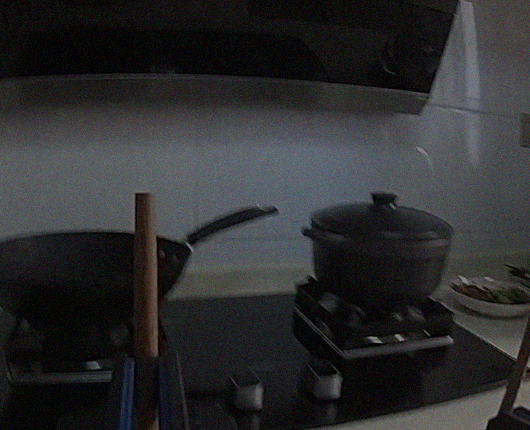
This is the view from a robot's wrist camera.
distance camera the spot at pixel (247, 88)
35.4 in
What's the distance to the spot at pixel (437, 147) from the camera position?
45.8 in
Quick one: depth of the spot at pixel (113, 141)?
36.0 in
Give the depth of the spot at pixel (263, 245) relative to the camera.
41.4 in
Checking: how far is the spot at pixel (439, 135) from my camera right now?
45.7 in
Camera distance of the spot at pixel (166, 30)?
30.2 in
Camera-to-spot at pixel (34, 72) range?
29.1 in
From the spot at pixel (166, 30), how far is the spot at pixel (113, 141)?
10.0 in
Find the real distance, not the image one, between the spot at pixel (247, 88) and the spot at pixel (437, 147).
20.6 in
